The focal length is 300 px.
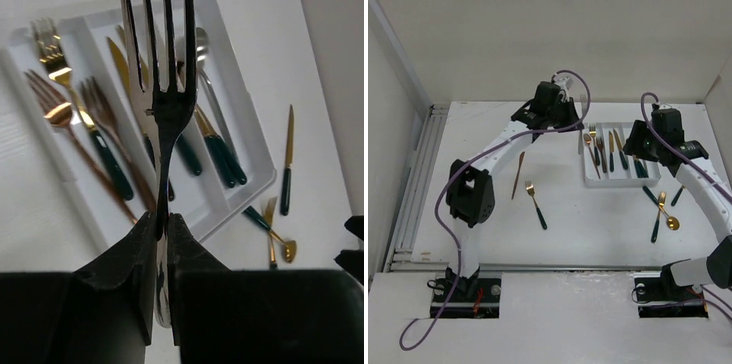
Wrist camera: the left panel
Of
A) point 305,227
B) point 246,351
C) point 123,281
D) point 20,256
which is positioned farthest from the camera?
point 305,227

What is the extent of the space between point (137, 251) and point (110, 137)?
0.242 m

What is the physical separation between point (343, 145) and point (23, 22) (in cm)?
59.9

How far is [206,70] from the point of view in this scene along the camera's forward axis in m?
0.405

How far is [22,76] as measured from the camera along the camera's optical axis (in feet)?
0.873

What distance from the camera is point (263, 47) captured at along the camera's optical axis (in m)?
0.484

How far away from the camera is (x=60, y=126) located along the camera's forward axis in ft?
0.921

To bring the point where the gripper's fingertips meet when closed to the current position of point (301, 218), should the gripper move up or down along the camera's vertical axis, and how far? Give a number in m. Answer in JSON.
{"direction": "down", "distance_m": 0.047}

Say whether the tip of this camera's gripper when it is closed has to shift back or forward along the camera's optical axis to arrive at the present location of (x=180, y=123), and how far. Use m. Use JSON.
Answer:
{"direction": "back", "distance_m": 0.030}

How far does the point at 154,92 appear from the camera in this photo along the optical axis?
112 mm

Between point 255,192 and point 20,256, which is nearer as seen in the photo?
point 20,256

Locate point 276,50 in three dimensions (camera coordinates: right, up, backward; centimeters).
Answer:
(15.9, 22.2, -50.5)

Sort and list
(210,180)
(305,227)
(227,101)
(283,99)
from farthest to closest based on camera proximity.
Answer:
1. (305,227)
2. (283,99)
3. (227,101)
4. (210,180)

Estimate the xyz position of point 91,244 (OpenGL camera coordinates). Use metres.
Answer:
(-0.095, -0.066, -0.308)

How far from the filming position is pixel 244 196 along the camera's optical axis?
0.425 meters

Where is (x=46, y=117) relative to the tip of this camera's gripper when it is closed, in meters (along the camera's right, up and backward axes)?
(-0.116, 0.078, -0.123)

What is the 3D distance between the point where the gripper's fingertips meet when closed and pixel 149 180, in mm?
190

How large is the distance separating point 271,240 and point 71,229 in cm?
32.6

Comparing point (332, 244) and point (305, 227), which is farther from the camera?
point (332, 244)

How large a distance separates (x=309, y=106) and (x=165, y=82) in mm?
523

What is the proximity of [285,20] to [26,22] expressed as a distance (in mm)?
432

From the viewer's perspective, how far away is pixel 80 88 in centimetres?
29.9

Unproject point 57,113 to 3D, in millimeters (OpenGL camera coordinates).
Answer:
(-118, 65, -276)

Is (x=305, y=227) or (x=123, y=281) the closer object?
(x=123, y=281)

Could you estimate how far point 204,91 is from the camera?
401mm

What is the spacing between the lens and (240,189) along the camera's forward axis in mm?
438

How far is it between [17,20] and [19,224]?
0.188 metres
